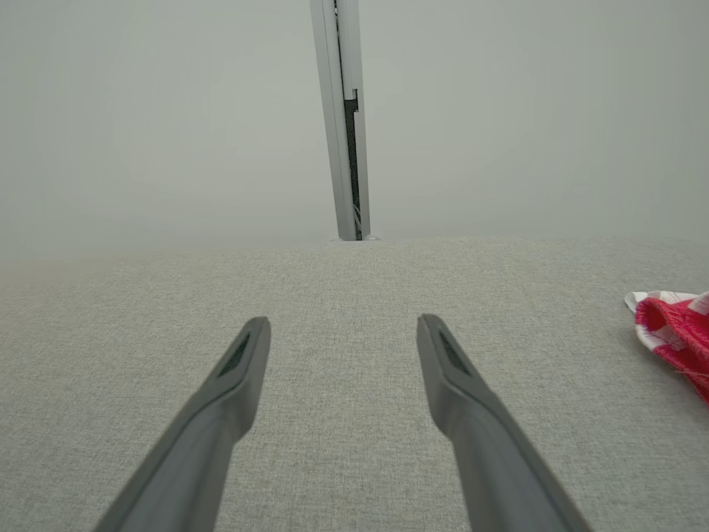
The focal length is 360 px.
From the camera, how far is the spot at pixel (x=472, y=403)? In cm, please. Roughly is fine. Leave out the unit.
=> 8
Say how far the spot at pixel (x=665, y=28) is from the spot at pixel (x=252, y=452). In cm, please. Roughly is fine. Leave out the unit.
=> 76
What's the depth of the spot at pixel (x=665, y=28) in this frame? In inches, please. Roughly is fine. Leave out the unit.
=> 21
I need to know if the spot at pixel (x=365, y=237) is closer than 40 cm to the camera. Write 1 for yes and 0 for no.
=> 0
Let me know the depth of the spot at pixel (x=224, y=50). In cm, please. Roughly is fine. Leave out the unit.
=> 60
